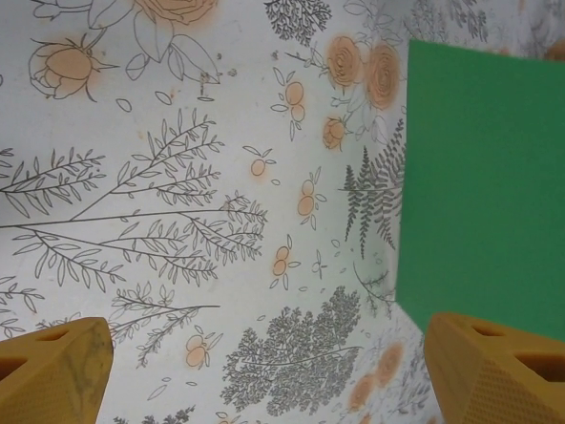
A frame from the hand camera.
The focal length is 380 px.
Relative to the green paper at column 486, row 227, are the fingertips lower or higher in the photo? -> lower
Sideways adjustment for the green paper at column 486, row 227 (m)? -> right: 0.124 m
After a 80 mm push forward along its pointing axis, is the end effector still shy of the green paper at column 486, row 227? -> yes
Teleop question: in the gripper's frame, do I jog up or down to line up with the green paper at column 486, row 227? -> down
